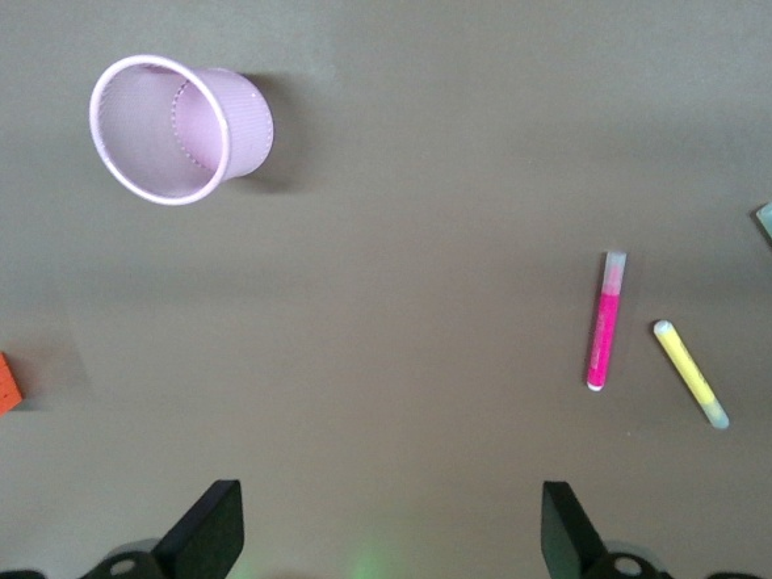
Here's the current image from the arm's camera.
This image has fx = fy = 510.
Query: When the gripper slides sideways to push the pink cup, which side of the gripper trails, left or right, from the camera's view?
1) left 2) right
Result: 2
Query: The pink cup should sit in the middle of the final image. Trimming is not allowed, only adding canvas: which side, left or right?
1) left 2) right
Result: 1
